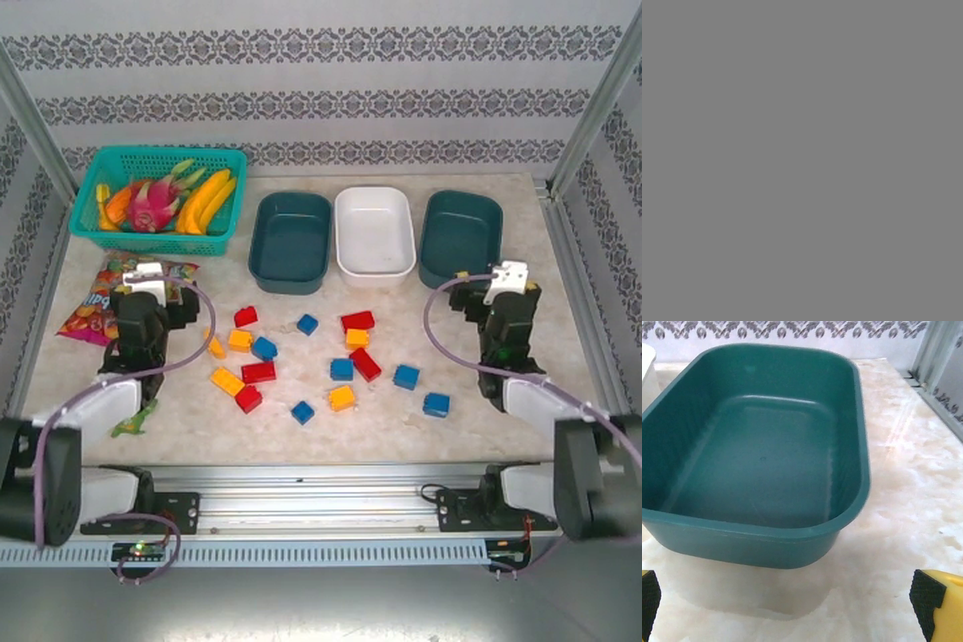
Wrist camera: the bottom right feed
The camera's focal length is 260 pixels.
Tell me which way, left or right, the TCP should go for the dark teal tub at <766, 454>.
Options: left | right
left
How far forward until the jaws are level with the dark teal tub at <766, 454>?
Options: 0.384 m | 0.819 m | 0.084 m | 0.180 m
0.180 m
